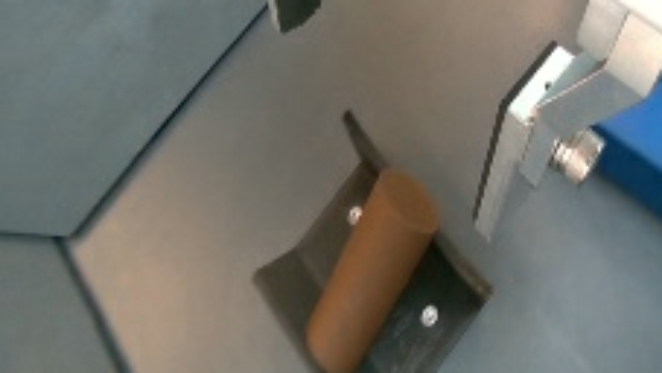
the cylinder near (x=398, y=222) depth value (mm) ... 245
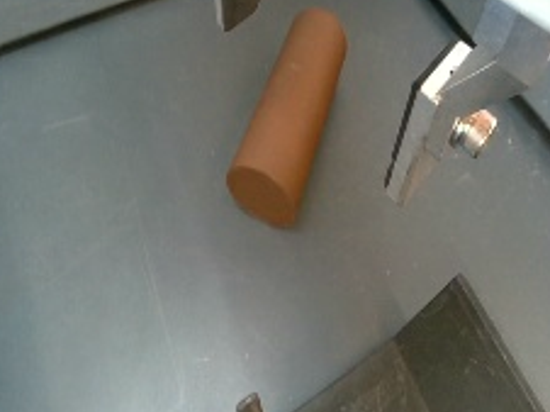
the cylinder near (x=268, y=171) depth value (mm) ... 189
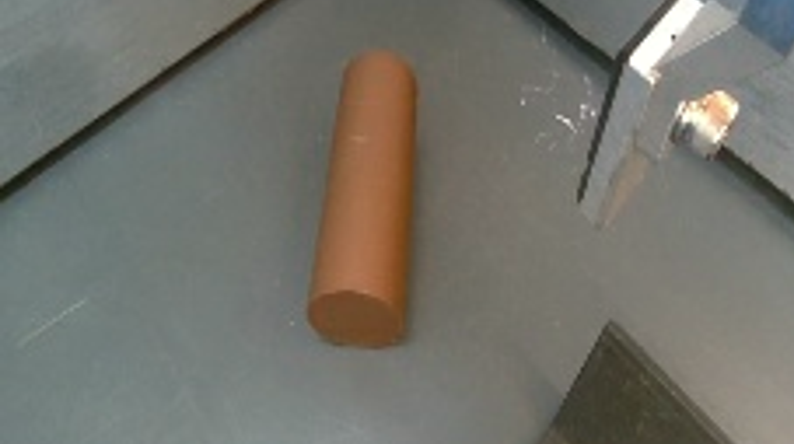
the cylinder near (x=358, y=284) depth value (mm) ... 213
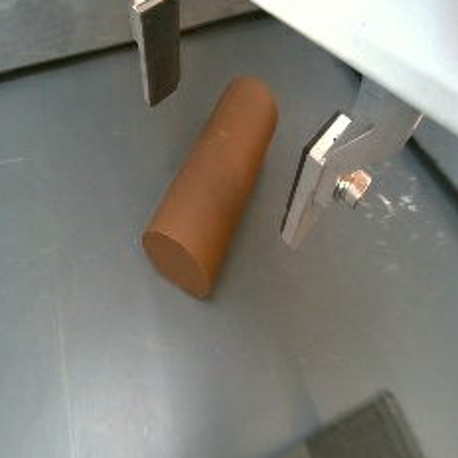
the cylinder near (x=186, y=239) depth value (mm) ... 144
